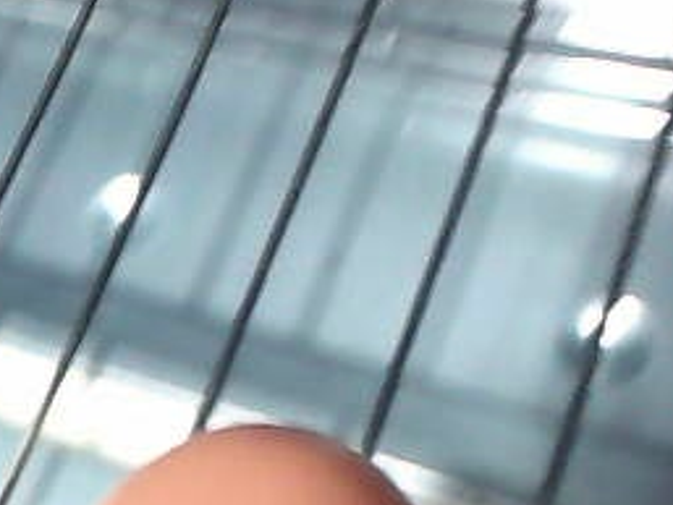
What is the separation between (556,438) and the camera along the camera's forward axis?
20.1 cm

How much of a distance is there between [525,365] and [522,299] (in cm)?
1.2

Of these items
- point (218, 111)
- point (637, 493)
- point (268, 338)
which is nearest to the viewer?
point (637, 493)

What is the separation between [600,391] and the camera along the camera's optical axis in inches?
8.03

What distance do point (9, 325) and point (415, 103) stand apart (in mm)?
91

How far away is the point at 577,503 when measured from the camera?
0.20 meters

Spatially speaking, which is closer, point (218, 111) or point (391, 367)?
point (391, 367)

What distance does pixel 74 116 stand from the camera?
0.25 metres

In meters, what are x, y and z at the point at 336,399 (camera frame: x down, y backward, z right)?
(0.026, -0.212, 0.000)

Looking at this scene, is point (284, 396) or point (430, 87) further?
point (430, 87)

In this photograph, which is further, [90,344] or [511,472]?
[90,344]

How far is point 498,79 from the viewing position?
23.1 centimetres

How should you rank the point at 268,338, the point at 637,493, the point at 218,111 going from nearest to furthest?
1. the point at 637,493
2. the point at 268,338
3. the point at 218,111

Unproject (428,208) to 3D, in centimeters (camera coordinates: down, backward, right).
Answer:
(-0.8, -22.5, 1.7)

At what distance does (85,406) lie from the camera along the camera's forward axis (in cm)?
21.8

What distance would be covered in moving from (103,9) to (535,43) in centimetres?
9.3

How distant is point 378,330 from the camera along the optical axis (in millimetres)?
216

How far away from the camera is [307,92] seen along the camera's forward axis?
0.24 metres

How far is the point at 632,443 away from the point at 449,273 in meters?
0.04

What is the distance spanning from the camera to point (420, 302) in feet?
0.70

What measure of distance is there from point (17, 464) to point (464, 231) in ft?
0.31

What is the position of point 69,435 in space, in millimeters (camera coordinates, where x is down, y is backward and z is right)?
(34, -217, -50)

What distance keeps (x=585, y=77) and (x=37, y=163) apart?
112 mm
